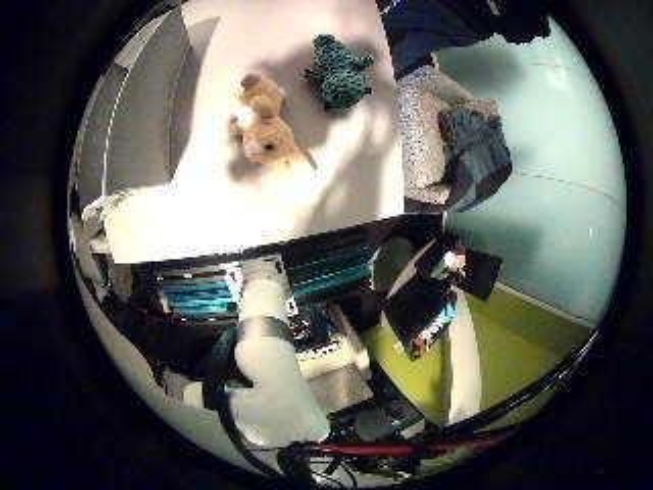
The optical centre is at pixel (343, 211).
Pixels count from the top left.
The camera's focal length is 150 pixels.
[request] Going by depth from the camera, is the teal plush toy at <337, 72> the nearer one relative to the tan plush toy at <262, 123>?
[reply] Nope.
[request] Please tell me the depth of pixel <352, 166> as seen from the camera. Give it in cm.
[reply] 31.4
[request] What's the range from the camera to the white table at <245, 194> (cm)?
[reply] 24.0
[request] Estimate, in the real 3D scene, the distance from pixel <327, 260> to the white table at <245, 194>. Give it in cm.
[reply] 24.6
